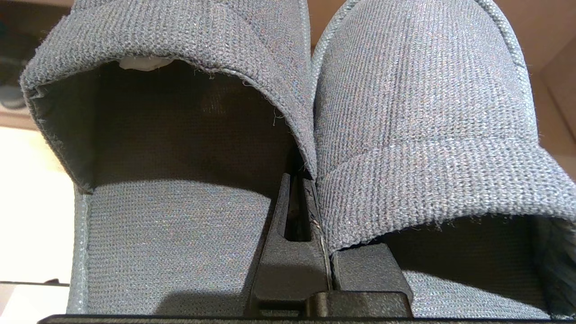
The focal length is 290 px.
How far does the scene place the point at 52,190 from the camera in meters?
0.75

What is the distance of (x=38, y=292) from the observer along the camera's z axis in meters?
0.41

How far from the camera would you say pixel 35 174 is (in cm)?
77.3

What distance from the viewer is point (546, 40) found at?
963 millimetres

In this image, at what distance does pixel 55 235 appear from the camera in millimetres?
694

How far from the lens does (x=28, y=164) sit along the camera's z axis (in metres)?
0.79

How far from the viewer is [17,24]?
3.134ft

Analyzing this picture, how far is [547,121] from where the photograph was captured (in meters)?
0.94

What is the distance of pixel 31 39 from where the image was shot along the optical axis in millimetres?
895
